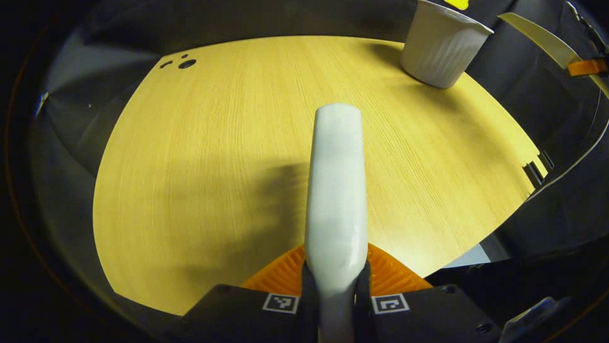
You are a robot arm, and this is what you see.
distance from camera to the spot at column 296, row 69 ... 40.6 centimetres.
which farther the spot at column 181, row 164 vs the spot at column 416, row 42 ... The spot at column 416, row 42.
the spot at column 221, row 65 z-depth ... 41.5 centimetres.
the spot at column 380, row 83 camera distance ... 38.9 centimetres.
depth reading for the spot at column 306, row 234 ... 11.6 centimetres.
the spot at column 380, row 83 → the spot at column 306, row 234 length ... 41.5 centimetres.
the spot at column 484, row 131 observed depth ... 32.0 centimetres.
